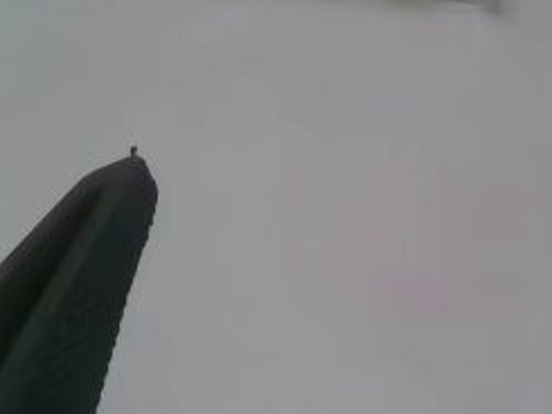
What's the length of the vector from the spot at x=393, y=129 to the spot at x=266, y=12?
Options: 11 inches | 5 inches
Answer:
5 inches
What is the true 3D distance from the spot at x=262, y=212 to the spot at x=517, y=203?
Options: 2 inches | 8 inches | 15 inches | 4 inches
Answer:
4 inches
Determine whether the spot at x=266, y=12 is positioned farther from the camera than the spot at x=158, y=237.
Options: No | Yes
Answer:
Yes
Say which is more distant from the camera: the spot at x=492, y=82 or the spot at x=262, y=212.
Options: the spot at x=262, y=212 | the spot at x=492, y=82
Answer:
the spot at x=492, y=82
I want to know how far the spot at x=158, y=237 is from the spot at x=492, y=82.
Options: 16 inches | 8 inches
Answer:
8 inches
